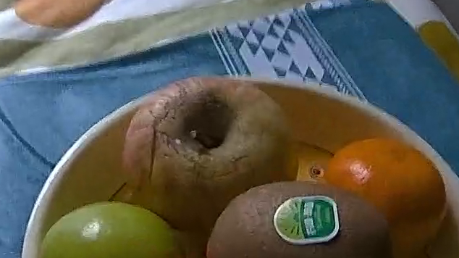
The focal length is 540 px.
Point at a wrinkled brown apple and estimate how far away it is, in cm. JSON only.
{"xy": [203, 151], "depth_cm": 21.1}
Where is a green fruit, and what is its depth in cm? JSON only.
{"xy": [105, 244], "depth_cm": 19.3}
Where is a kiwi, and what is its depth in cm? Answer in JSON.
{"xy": [298, 248], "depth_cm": 16.7}
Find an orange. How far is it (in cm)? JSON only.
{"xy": [396, 182], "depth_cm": 21.8}
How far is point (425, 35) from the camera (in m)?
0.61
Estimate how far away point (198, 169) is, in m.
0.21
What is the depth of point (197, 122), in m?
0.22
